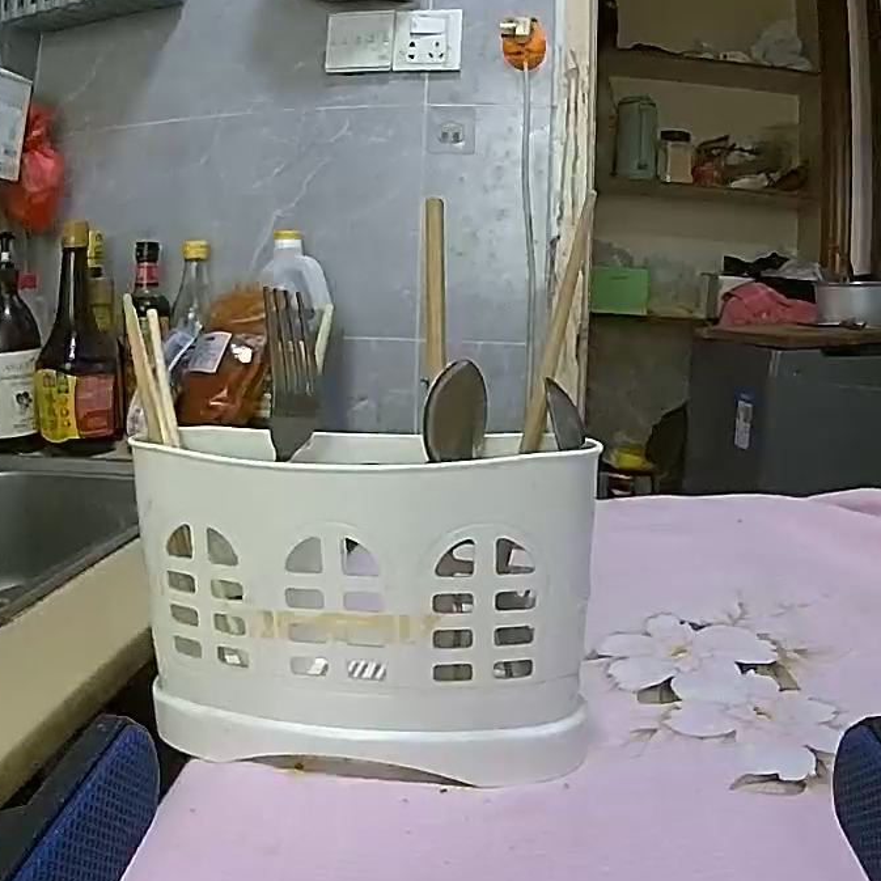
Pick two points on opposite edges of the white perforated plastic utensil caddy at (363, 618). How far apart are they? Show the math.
Physical size ≈ 13.4 cm
Edge pixels: (360, 759), (367, 433)
Size in the image = √((367 - 360)² + (759 - 433)²) = 326 px
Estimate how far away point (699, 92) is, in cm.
209.6
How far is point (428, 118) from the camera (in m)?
0.911
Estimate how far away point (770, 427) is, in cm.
131.7
